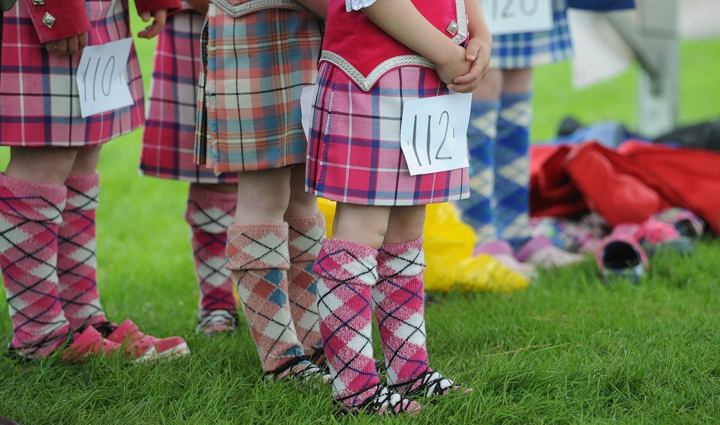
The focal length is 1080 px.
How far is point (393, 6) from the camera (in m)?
1.511
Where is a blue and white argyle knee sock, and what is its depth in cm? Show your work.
Position in the image: (512, 168)
Edges: (513, 94), (513, 248)
Span in pixels = 248 - 94 = 154 px
Actual span ~ 36.0 cm
Distance from the camera = focal length * actual span / span in pixels = 1080 * 36.0 / 154 = 252.5 cm
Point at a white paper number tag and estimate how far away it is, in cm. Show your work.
Position in the image: (435, 133)
Edges: (420, 173), (450, 94)
Span in pixels = sqrt((450 - 420)**2 + (173 - 94)**2) = 85 px
Actual span ~ 12.4 cm
Distance from the camera = focal length * actual span / span in pixels = 1080 * 12.4 / 85 = 157.6 cm
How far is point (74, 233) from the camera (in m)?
1.916
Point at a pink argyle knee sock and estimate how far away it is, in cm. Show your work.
Position in the image: (347, 316)
Edges: (342, 240), (354, 405)
Span in pixels = sqrt((354 - 342)**2 + (405 - 240)**2) = 165 px
Actual span ~ 24.6 cm
Distance from the camera = focal length * actual span / span in pixels = 1080 * 24.6 / 165 = 161.0 cm
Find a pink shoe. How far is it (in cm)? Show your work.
Position in the image: (148, 341)
Edges: (110, 328), (189, 353)
Span in pixels = sqrt((189 - 110)**2 + (353 - 328)**2) = 83 px
Actual span ~ 14.5 cm
Distance from the camera = focal length * actual span / span in pixels = 1080 * 14.5 / 83 = 188.7 cm
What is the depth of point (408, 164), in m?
1.553
